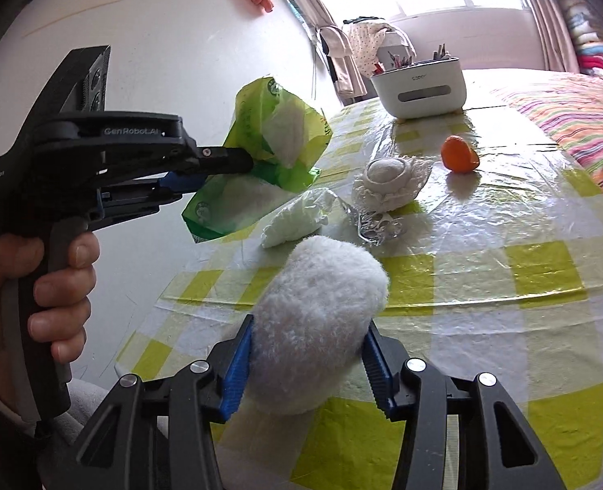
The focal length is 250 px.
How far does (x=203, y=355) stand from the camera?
0.625 ft

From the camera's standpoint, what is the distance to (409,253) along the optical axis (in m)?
0.180

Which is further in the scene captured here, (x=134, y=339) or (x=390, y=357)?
(x=134, y=339)

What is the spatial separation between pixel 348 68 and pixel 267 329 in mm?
1887

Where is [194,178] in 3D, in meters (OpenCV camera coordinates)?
(-0.072, -0.045, 0.154)

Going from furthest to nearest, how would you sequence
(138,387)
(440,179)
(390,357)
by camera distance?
(440,179), (390,357), (138,387)

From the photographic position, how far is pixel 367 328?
3.85 inches

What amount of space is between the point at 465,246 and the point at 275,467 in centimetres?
19.2

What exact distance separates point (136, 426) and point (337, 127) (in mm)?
743

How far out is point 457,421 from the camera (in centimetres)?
7.7

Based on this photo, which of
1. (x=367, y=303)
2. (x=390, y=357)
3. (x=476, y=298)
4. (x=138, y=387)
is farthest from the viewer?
(x=476, y=298)

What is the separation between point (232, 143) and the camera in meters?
0.156

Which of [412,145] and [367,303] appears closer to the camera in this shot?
[367,303]

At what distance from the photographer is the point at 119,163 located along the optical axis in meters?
0.088

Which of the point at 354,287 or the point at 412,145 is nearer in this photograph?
the point at 354,287

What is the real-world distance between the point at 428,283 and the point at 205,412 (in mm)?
149

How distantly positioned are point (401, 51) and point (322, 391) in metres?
2.271

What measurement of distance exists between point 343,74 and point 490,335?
1.828 meters

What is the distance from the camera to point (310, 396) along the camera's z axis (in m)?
0.091

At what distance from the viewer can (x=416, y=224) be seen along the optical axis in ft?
0.661

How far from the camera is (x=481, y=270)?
0.443ft

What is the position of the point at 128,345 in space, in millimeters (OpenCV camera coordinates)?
(-236, 133, 259)

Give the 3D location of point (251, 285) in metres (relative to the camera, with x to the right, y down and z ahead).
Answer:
(-0.049, 0.039, 0.241)
